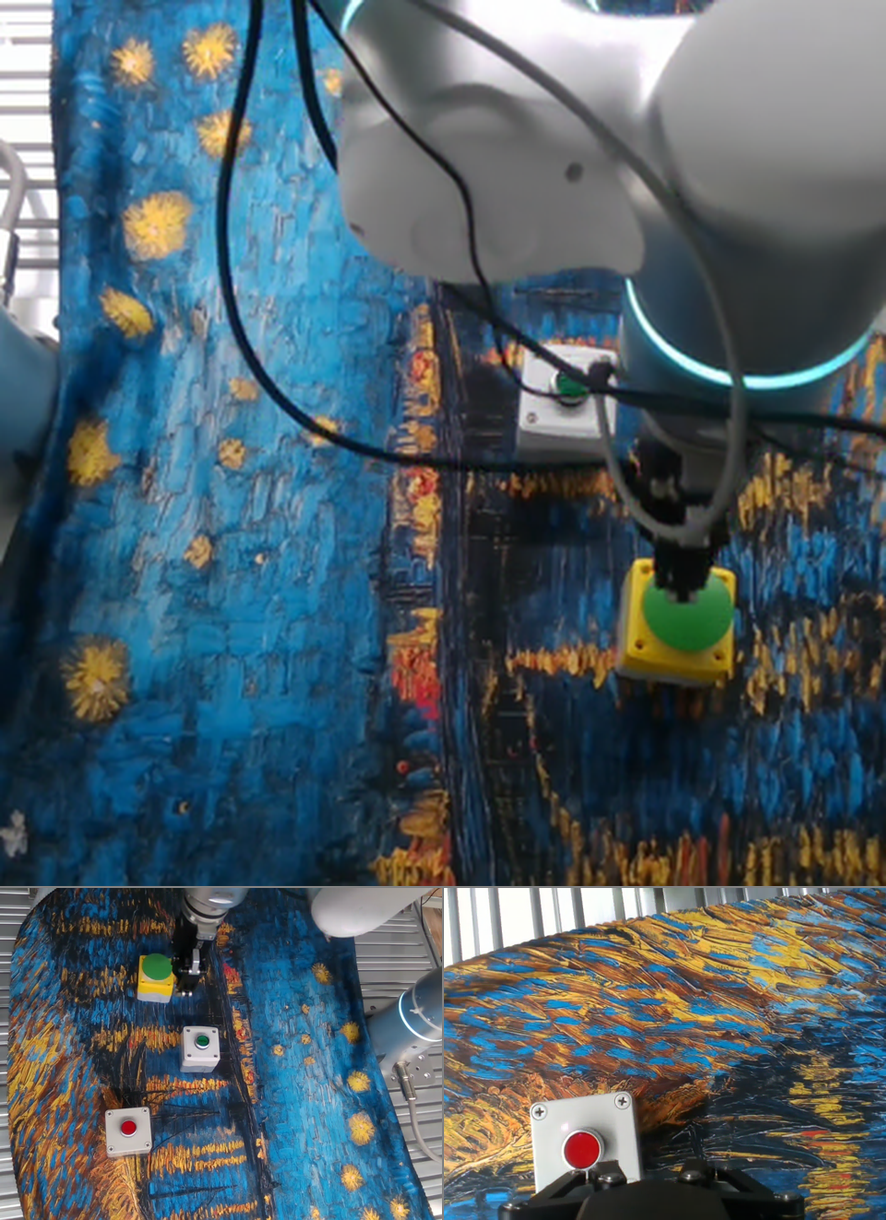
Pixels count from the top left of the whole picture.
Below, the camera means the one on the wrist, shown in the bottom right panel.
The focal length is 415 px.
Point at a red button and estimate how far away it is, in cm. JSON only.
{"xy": [581, 1149], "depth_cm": 28.3}
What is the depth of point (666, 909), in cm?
40.6
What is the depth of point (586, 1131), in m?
0.286
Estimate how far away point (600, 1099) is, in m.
0.299
